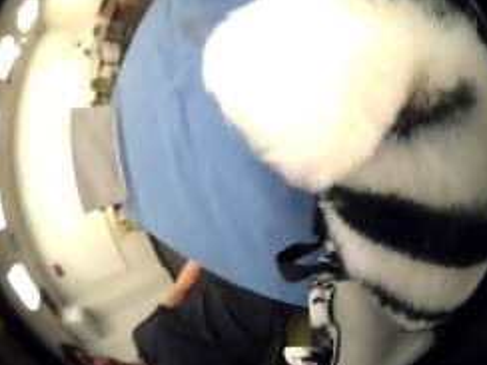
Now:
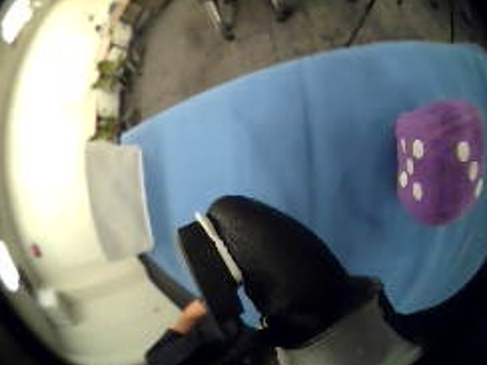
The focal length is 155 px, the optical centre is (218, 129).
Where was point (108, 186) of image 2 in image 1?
[85, 138]
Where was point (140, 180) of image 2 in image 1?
[113, 133]
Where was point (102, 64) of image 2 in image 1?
[96, 82]
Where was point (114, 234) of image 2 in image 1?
[90, 183]
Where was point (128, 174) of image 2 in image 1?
[102, 128]
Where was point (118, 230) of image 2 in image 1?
[94, 179]
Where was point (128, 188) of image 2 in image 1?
[103, 140]
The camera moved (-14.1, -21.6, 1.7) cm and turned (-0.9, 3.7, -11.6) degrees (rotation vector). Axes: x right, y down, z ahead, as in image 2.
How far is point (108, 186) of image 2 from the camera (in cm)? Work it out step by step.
Same point in image 1: (85, 138)
Lens distortion: too large to triangulate
Depth: about 34.3 cm
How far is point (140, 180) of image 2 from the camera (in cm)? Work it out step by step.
Same point in image 1: (113, 133)
Lens distortion: too large to triangulate
Depth: about 40.6 cm
